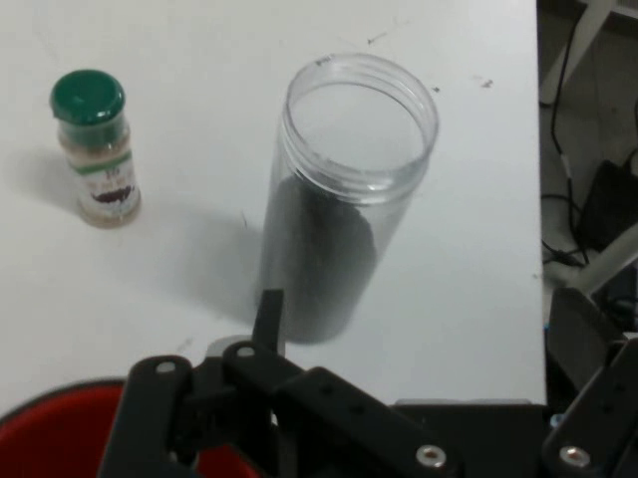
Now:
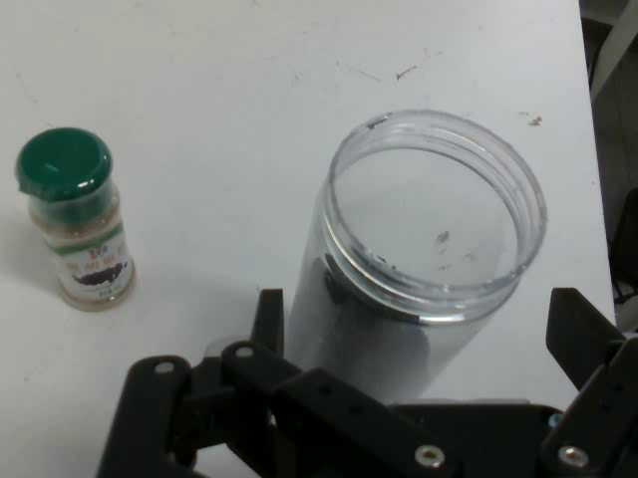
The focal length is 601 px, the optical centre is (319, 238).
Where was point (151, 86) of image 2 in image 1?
[153, 44]
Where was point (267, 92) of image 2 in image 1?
[254, 52]
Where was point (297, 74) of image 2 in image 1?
[281, 37]
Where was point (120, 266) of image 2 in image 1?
[129, 188]
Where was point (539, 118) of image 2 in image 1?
[491, 81]
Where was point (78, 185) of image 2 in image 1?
[98, 114]
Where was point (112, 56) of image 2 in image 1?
[119, 17]
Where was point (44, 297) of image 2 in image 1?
[65, 215]
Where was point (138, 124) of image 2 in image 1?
[142, 77]
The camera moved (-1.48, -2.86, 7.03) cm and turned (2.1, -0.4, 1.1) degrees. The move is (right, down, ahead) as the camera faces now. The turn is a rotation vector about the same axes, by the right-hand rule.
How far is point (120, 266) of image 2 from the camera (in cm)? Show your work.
Same point in image 1: (129, 188)
Lens distortion: small
With the camera's turn undone = (129, 188) rotated by (-2.1, 0.4, -1.1) degrees = (133, 214)
Parallax in y = 214 - 266 = -52 px
Pixels from centre = 214 - 238 = -24 px
Depth = (focal length × move down - pixels from centre × move ahead) / parallax = (601 × (-2.86) - (-24) × 7.03) / (-52) = (-1718.86 - (-168.72)) / (-52) = -1550.14 / (-52) = 29.8 cm
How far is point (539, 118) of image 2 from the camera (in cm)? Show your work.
Same point in image 1: (491, 81)
Lens distortion: small
With the camera's turn undone = (491, 81) rotated by (-2.1, 0.4, -1.1) degrees = (491, 101)
Parallax in x = 491 - 539 = -48 px
Pixels from centre = 491 - 319 = 172 px
Depth = (focal length × move right - pixels from centre × move ahead) / parallax = (601 × (-1.48) - 172 × 7.03) / (-48) = (-889.48 - 1209.16) / (-48) = -2098.64 / (-48) = 43.7 cm
